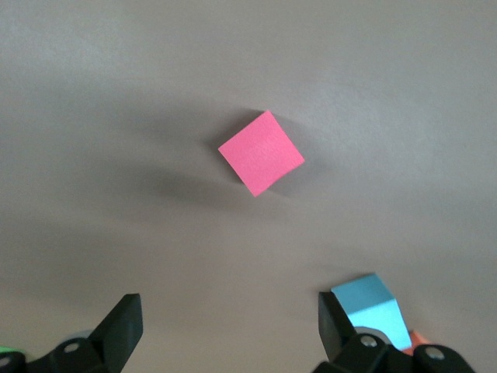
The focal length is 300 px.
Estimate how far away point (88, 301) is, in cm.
39.4
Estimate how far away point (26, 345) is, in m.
0.412
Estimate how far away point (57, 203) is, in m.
0.367
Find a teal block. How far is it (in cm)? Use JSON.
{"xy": [370, 306], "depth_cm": 31.9}
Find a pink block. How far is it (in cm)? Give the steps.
Position in the image: (261, 153)
Opposite edges: (243, 129), (280, 178)
Size in the image = √((280 - 243)² + (178 - 129)²) = 61 px
Actual size ≈ 5.8 cm
Distance from the camera = focal length · actual size / size in the image = 300 · 5.8 / 61 = 28.5 cm
